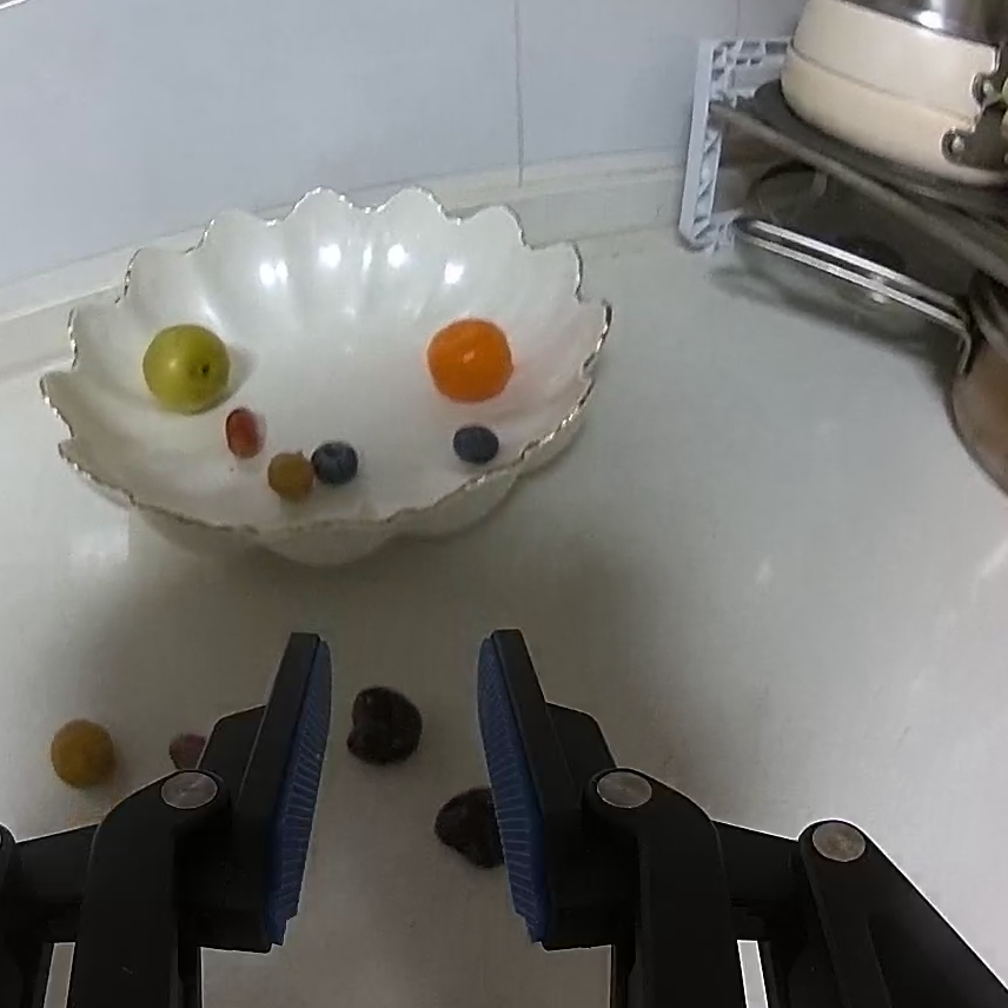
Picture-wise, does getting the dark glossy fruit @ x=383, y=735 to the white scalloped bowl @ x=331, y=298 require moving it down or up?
Up

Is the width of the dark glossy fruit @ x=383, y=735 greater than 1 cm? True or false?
True

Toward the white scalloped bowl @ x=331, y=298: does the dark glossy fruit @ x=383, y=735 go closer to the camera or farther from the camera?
Farther

